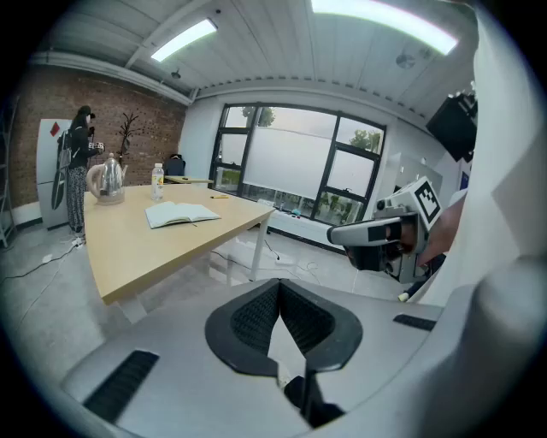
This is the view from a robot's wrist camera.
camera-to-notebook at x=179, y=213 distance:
1.5 ft.
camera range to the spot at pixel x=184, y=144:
8.8 ft.
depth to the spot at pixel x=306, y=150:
7.3 ft.
